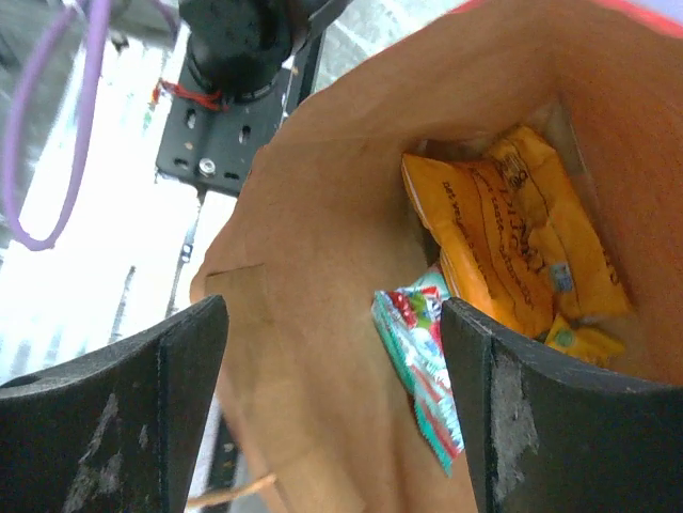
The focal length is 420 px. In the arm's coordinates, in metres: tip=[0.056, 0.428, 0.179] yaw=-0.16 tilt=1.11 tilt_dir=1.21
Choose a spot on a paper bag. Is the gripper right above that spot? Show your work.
Paper bag: pixel (318, 235)
Spot straight below the gripper: (273, 313)
Gap right in the image: about 0.031 m
Gap up in the image: about 0.054 m
Image right, in the arm's axes = (cos(yaw), sin(yaw)) = (cos(-0.16), sin(-0.16)) = (0.987, -0.159)
Image up, in the arm's axes = (-sin(yaw), cos(yaw)) = (0.159, 0.987)
Move = gap right * image right + gap up * image up = 0.031 * (0.987, -0.159) + 0.054 * (0.159, 0.987) = (0.039, 0.048) m
Target = tip + move = (0.056, 0.428) + (0.039, 0.048) = (0.095, 0.476) m
Length of the move = sqrt(0.039^2 + 0.048^2) = 0.062 m
Lined up (within 0.02 m)? 0.062 >= 0.02, so no
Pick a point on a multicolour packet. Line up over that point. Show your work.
Multicolour packet: pixel (407, 314)
Spot straight below the gripper: (273, 313)
Gap right in the image: about 0.102 m
Gap up in the image: about 0.002 m
Image right, in the arm's axes = (cos(yaw), sin(yaw)) = (cos(-0.16), sin(-0.16)) = (0.987, -0.159)
Image up, in the arm's axes = (-sin(yaw), cos(yaw)) = (0.159, 0.987)
Move = gap right * image right + gap up * image up = 0.102 * (0.987, -0.159) + 0.002 * (0.159, 0.987) = (0.101, -0.014) m
Target = tip + move = (0.056, 0.428) + (0.101, -0.014) = (0.157, 0.414) m
Length of the move = sqrt(0.101^2 + (-0.014)^2) = 0.102 m
Lined up to begin with (within 0.02 m)? 0.102 >= 0.02, so no
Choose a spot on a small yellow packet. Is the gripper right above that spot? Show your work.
Small yellow packet: pixel (584, 342)
Spot straight below the gripper: (273, 313)
Gap right in the image: about 0.249 m
Gap up in the image: about -0.019 m
Image right, in the arm's axes = (cos(yaw), sin(yaw)) = (cos(-0.16), sin(-0.16)) = (0.987, -0.159)
Image up, in the arm's axes = (-sin(yaw), cos(yaw)) = (0.159, 0.987)
Move = gap right * image right + gap up * image up = 0.249 * (0.987, -0.159) + (-0.019) * (0.159, 0.987) = (0.243, -0.058) m
Target = tip + move = (0.056, 0.428) + (0.243, -0.058) = (0.299, 0.370) m
Length of the move = sqrt(0.243^2 + (-0.058)^2) = 0.250 m
Lined up (within 0.02 m)? 0.250 >= 0.02, so no
